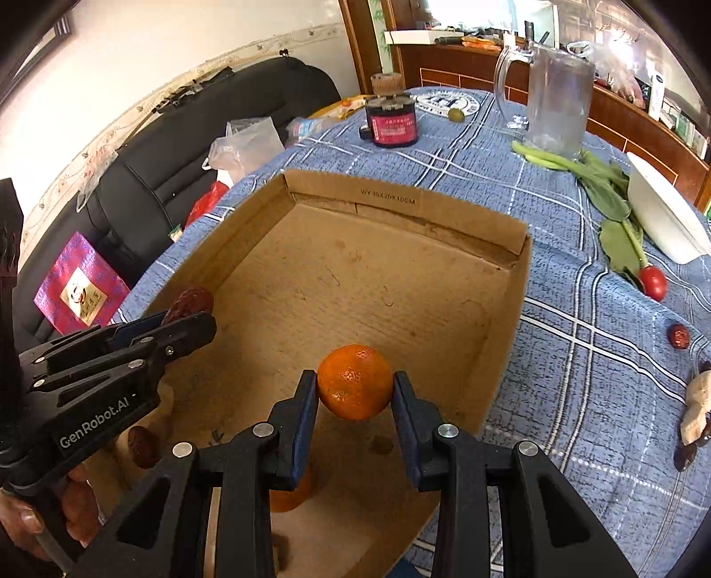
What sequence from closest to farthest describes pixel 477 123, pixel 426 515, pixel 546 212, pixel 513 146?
pixel 426 515, pixel 546 212, pixel 513 146, pixel 477 123

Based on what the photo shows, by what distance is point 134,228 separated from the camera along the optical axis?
0.69m

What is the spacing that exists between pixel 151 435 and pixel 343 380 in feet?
0.50

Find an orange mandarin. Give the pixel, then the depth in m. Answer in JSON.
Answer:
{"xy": [355, 382], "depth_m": 0.103}

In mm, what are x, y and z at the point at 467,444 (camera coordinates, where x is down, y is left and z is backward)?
(41, -34, -68)

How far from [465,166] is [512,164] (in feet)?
0.19

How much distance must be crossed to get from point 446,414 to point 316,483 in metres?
0.07

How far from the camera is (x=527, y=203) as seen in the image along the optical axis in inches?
7.43

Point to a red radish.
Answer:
(653,282)

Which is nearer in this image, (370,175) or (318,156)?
(370,175)

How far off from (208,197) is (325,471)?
660 mm

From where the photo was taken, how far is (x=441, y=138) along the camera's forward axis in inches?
10.77

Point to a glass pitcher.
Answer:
(555, 102)

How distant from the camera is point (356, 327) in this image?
0.16 meters

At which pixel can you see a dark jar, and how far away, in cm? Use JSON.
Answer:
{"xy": [391, 119], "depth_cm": 24.5}

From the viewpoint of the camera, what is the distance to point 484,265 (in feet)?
0.55

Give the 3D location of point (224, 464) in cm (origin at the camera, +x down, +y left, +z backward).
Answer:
(4.7, 3.7, -6.4)

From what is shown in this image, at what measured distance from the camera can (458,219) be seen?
0.516 ft

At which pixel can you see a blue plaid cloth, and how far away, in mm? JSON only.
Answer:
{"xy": [577, 355], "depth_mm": 122}

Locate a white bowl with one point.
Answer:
[667,222]

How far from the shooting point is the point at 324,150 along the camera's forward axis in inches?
11.04

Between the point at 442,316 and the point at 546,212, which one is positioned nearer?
the point at 442,316

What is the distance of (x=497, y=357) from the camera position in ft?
0.36
